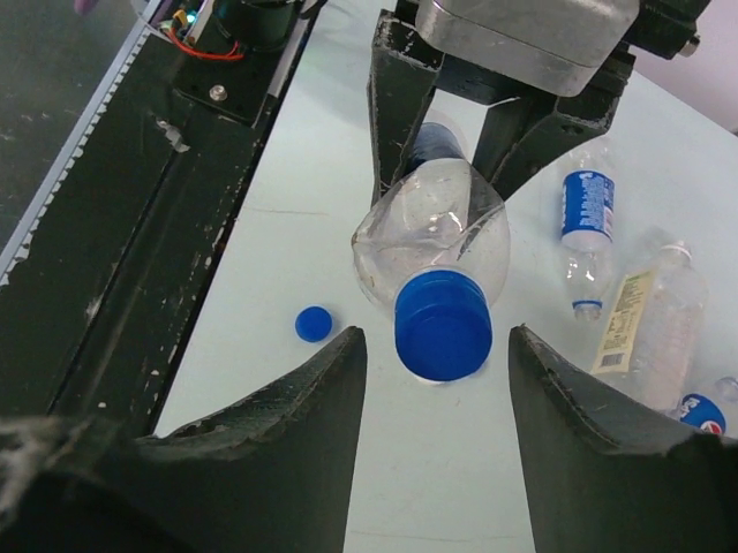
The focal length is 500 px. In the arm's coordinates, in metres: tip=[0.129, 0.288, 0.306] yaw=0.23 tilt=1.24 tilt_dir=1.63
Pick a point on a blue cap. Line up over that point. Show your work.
Blue cap: pixel (442, 317)
Spot straight below the gripper: (435, 336)
Offset right in the image ≈ -0.001 m
Offset up in the image ≈ 0.004 m
Image right, in the arm's axes = (cos(yaw), sin(yaw)) = (cos(0.23), sin(0.23)) = (0.974, 0.228)
Image up, in the arm's axes = (-sin(yaw), cos(yaw)) = (-0.228, 0.974)
Move = offset right × image right + offset up × image up = -0.001 × (0.974, 0.228) + 0.004 × (-0.228, 0.974) = (-0.002, 0.004) m
Goal = tip + move = (0.129, 0.288) + (-0.002, 0.004) = (0.127, 0.292) m
Length of the move = √((-0.002)² + 0.004²) = 0.004 m
Lined up before the move (within 0.02 m)? 0.004 < 0.02, so yes
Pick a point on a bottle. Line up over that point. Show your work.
Bottle: pixel (431, 239)
Spot straight below the gripper: (435, 336)
Offset right in the image ≈ 0.008 m
Offset up in the image ≈ 0.040 m
Image right, in the arm's axes = (cos(yaw), sin(yaw)) = (cos(0.23), sin(0.23)) = (0.974, 0.228)
Image up, in the arm's axes = (-sin(yaw), cos(yaw)) = (-0.228, 0.974)
Move = offset right × image right + offset up × image up = 0.008 × (0.974, 0.228) + 0.040 × (-0.228, 0.974) = (-0.001, 0.041) m
Goal = tip + move = (0.129, 0.288) + (-0.001, 0.041) = (0.128, 0.329) m
Length of the move = √((-0.001)² + 0.041²) = 0.041 m
Lined up before the move (within 0.02 m)? 0.041 ≥ 0.02, so no
